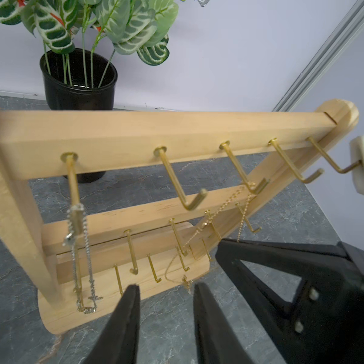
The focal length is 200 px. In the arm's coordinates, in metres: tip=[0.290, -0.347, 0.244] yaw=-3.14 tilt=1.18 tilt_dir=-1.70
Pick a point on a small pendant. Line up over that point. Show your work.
Small pendant: pixel (185, 280)
Where the gripper would land: (109, 336)
Error right in the picture ≈ 0.103 m
Error up in the picture ≈ 0.067 m
Picture right, in the arm's axes = (cos(yaw), sin(yaw)) = (cos(-3.14), sin(-3.14)) = (-1.000, -0.002)
Picture up, in the arm's axes = (-sin(yaw), cos(yaw)) = (0.002, -1.000)
Move = error right · picture right + error up · picture up = 0.103 · (-1.000, -0.002) + 0.067 · (0.002, -1.000) = (-0.103, -0.067) m
New position = tip + move = (0.290, -0.347) + (-0.103, -0.067) = (0.187, -0.414) m
Distance to move = √((-0.103)² + (-0.067)²) = 0.123 m
Already lined up (within 0.02 m)? 0.123 ≥ 0.02, so no
